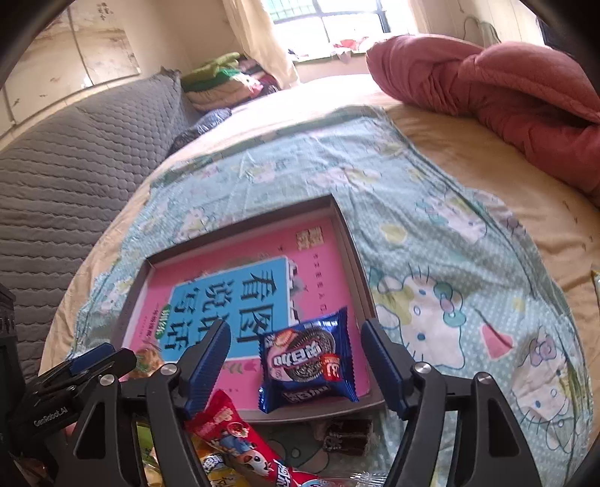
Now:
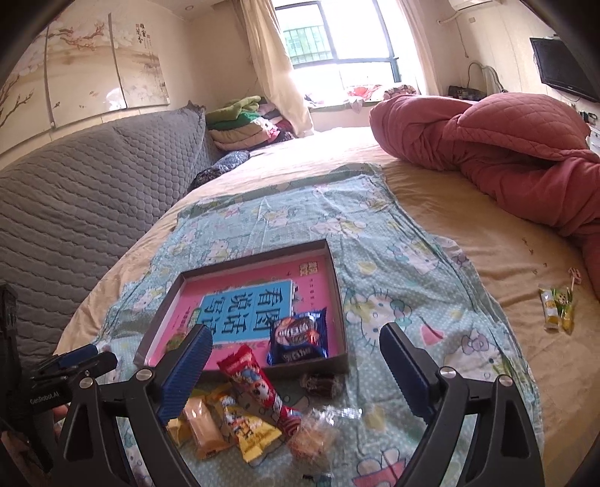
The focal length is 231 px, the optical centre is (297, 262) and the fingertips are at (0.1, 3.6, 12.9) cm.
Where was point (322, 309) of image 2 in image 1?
[339, 310]
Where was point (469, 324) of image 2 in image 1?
[536, 321]
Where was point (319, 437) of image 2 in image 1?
out of view
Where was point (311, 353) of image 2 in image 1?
[328, 391]
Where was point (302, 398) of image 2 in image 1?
[318, 452]
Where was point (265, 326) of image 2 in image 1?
[253, 334]
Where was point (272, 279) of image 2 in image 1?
[260, 257]
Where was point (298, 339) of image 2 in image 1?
[306, 371]
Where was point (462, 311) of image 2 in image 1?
[524, 300]
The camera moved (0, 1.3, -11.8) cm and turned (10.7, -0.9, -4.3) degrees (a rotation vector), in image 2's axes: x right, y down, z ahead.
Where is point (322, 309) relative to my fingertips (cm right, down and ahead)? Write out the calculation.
Same point in image 1: (339, 310)
Lens distortion: small
Corrected for the turn = (339, 310) rotated by (-10.7, 0.9, 4.3) degrees = (340, 361)
Parallax in y = 361 - 309 = 52 px
Pixels from centre = 361 - 262 = 99 px
Depth = (focal length * move down - pixels from centre * move ahead) / parallax = (231 * 1.3 - 99 * (-11.8)) / 52 = (300.3 - (-1168.2)) / 52 = 1468.5 / 52 = 28.2 cm
Right of the camera = (x - centre x) * depth / focal length = (322 - 297) * 28.2 / 231 = 3.1 cm
Down from the camera = (y - centre y) * depth / focal length = (309 - 262) * 28.2 / 231 = 5.7 cm
Offset = (right, down, depth) - fingertips = (3.1, 5.7, 28.2) - (0.1, 3.6, 12.9) = (3.0, 2.1, 15.3) cm
Between the fingers? no
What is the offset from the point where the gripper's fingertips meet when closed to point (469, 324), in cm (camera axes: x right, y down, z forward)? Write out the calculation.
Same point in image 1: (536, 321)
Lens distortion: too large to triangulate
Depth: about 21.6 cm
Right of the camera: about 20.9 cm
Down from the camera: about 7.6 cm
Offset = (right, down, depth) - fingertips = (20.9, 7.6, 21.6) - (0.1, 3.6, 12.9) = (20.8, 4.0, 8.7) cm
Between the fingers? no
